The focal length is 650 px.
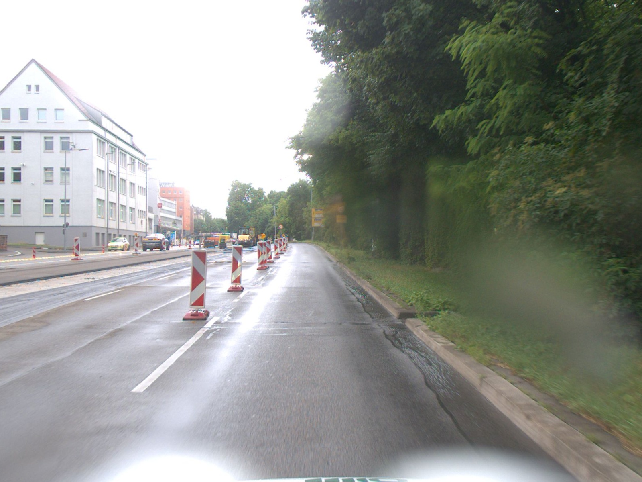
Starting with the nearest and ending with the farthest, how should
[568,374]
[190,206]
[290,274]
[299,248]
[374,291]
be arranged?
[568,374]
[190,206]
[374,291]
[290,274]
[299,248]

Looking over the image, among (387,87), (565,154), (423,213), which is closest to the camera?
(565,154)

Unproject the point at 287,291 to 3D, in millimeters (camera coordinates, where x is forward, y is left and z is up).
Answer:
(18470, 953, -1360)

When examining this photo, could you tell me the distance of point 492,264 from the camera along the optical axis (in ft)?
57.8

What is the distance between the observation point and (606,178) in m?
8.82

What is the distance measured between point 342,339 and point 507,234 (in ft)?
10.3

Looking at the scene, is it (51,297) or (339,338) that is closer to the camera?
(339,338)

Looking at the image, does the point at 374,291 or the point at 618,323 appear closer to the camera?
the point at 618,323

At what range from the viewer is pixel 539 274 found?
383 inches

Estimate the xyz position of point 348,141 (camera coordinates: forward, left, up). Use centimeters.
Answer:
(2927, -124, 430)

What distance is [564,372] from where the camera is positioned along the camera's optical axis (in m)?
6.39

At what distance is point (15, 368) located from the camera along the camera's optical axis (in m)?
7.69

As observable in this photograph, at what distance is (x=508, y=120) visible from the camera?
1127 cm

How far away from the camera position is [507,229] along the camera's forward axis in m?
10.3

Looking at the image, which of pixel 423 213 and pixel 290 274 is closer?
pixel 290 274

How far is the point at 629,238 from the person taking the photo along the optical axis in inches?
359

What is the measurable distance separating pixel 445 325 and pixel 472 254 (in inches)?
463

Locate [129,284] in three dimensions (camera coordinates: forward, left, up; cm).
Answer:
(2129, 629, -136)

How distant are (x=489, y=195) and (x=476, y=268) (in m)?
9.28

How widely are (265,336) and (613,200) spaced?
531 cm

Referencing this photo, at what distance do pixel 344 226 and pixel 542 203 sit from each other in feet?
184

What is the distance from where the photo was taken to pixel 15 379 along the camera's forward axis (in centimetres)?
712

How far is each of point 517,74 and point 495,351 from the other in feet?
17.6
